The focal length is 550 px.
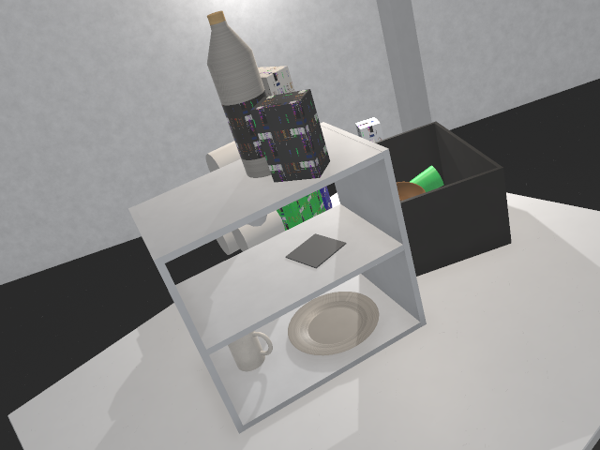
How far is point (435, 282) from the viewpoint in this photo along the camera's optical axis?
1.37 metres

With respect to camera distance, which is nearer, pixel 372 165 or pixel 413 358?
pixel 372 165

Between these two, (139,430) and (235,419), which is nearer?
(235,419)

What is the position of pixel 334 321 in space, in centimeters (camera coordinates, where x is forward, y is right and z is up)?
(132.4, 8.2, -23.1)

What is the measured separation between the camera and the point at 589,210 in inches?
57.01

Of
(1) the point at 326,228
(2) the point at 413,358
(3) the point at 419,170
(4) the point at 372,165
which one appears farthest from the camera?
(3) the point at 419,170

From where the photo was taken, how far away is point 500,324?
1.19 m

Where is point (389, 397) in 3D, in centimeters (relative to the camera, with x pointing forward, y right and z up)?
(110.6, 18.0, -34.5)

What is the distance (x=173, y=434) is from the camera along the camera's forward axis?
118.0 centimetres

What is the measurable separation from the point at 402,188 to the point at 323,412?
0.69 meters

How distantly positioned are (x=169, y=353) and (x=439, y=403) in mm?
706

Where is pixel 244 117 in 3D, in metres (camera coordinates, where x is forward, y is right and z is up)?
(1.034, -0.105, 0.201)

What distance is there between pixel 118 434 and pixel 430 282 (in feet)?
2.67

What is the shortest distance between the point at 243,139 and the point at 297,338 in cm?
50.2

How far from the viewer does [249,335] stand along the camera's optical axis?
4.029 feet

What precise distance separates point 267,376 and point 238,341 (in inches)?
4.07

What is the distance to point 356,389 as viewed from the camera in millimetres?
1146

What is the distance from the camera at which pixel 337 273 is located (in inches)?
44.11

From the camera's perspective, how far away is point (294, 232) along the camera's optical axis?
4.296 feet

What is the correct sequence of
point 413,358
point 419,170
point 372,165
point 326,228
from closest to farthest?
point 372,165, point 413,358, point 326,228, point 419,170

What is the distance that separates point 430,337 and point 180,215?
23.80 inches

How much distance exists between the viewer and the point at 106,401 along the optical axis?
4.368ft
